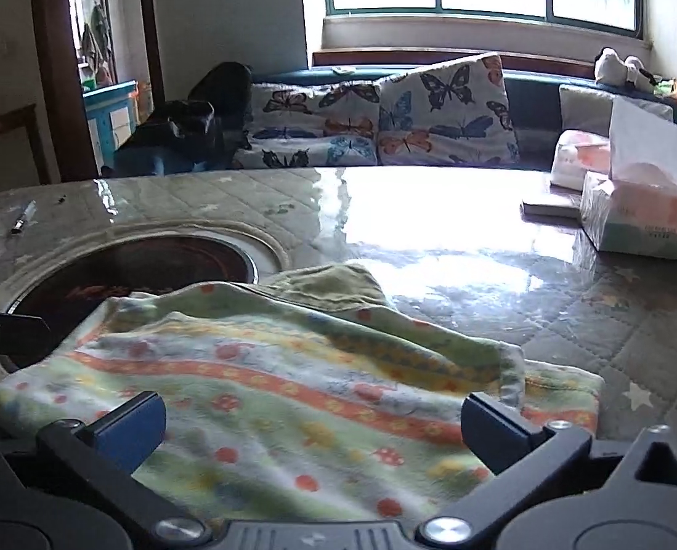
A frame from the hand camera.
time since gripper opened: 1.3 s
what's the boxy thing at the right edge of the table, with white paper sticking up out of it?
it's a box of tissues.
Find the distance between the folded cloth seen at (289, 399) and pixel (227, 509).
about 0.064 m
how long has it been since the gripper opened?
it's been 1.3 seconds since the gripper opened.
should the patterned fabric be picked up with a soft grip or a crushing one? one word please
soft
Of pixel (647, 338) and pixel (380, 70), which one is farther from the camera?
pixel (380, 70)
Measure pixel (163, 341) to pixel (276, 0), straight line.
about 2.118 m
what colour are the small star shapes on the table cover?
whitish cream
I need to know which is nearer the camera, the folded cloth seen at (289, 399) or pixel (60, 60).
the folded cloth seen at (289, 399)
